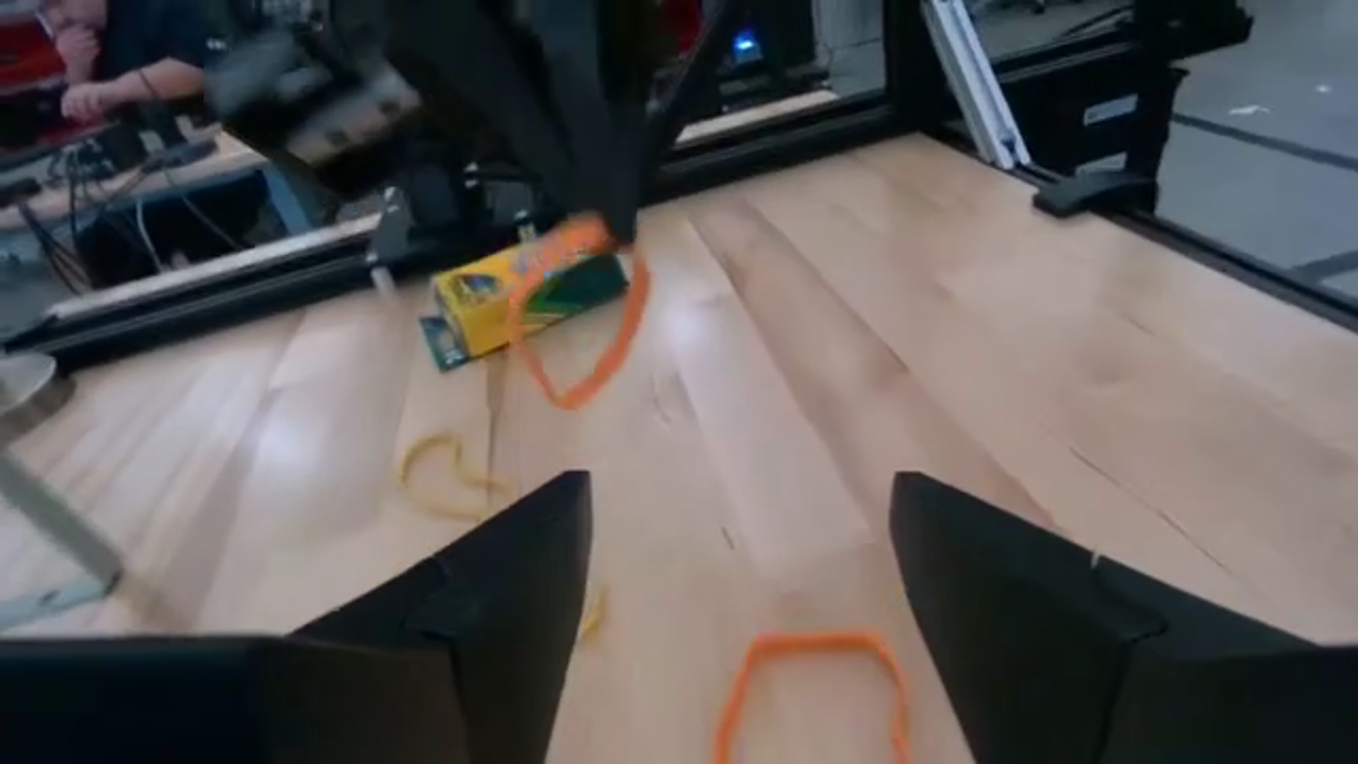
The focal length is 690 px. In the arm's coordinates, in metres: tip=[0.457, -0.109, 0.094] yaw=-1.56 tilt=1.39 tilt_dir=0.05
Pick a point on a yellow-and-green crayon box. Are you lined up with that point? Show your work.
Yellow-and-green crayon box: at (510, 298)
Going straight down, the gripper lands: below the picture
Offset right in the picture ≈ -0.120 m
Offset up in the picture ≈ 0.260 m
Picture right, in the arm's axes = (cos(yaw), sin(yaw)) = (cos(-1.56), sin(-1.56)) = (0.011, -1.000)
Picture up, in the arm's axes = (-sin(yaw), cos(yaw)) = (1.000, 0.011)
Move = offset right · picture right + offset up · picture up = -0.120 · (0.011, -1.000) + 0.260 · (1.000, 0.011) = (0.259, 0.123) m
Goal = tip + move = (0.457, -0.109) + (0.259, 0.123) = (0.716, 0.014) m
Length of the move = √(0.259² + 0.123²) = 0.287 m
Lined up (within 0.02 m)? 0.287 ≥ 0.02, so no
